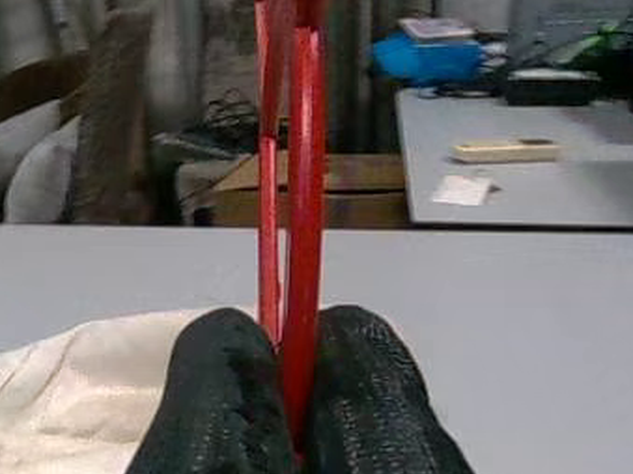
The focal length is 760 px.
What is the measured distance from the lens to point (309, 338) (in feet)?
0.270

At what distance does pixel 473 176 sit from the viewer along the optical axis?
948 millimetres

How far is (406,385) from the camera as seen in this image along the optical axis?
78 mm

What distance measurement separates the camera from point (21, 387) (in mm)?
408

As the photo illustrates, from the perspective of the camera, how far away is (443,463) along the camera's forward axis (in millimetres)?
67

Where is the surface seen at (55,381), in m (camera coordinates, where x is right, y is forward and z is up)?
(-0.153, 0.419, -0.084)

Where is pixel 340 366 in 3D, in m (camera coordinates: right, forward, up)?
(0.002, 0.079, -0.014)

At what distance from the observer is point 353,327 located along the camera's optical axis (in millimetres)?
85

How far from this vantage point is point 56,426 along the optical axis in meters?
0.393

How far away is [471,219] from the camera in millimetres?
815

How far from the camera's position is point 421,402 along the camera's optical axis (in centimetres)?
7.6
